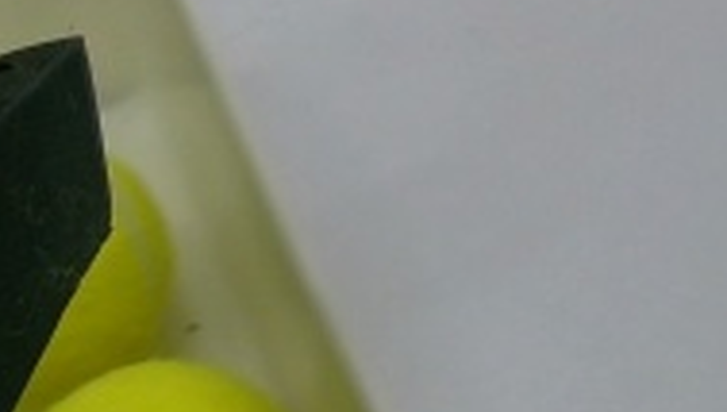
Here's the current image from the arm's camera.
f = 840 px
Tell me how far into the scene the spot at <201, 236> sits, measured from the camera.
The depth is 9.9 inches.
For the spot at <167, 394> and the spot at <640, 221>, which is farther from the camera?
I'd go with the spot at <640, 221>.
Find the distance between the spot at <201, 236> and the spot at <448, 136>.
It comes to 3.4 inches.
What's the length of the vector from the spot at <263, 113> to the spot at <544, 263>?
Looks like 4.1 inches.
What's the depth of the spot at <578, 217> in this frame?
Looks like 10.4 inches.
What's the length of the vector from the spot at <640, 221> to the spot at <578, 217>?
The distance is about 0.8 inches.
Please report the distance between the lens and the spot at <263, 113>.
Depth: 11.0 inches.
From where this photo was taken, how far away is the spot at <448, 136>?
The camera is 11.0 inches from the spot at <448, 136>.
